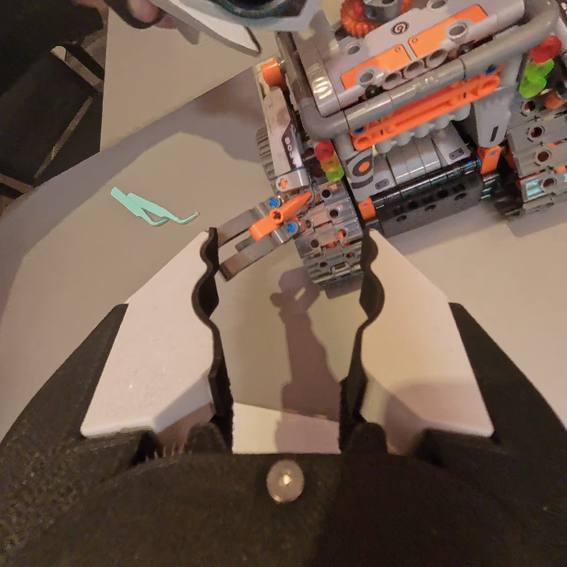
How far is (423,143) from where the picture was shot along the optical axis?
0.511 ft

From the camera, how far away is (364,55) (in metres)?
0.111

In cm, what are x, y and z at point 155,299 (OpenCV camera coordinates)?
(-3.6, 0.4, 9.2)

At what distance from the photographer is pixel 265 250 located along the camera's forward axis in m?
0.154

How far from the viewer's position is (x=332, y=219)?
166mm

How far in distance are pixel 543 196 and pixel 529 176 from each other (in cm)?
1.6

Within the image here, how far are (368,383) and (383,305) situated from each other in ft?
0.084

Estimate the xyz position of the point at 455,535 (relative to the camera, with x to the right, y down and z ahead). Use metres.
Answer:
(0.024, 0.034, 0.046)

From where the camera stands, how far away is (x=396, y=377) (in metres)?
0.071

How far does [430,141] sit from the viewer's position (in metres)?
0.155

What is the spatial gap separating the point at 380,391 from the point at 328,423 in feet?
0.476

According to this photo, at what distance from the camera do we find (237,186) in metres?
0.279

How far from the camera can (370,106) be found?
0.362ft

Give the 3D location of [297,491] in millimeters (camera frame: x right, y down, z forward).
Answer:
(2, 33, 55)

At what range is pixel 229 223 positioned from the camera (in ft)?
0.500

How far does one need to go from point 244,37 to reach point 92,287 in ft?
0.885

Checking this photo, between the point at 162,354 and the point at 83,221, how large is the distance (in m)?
0.353

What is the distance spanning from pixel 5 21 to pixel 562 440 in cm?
37.0
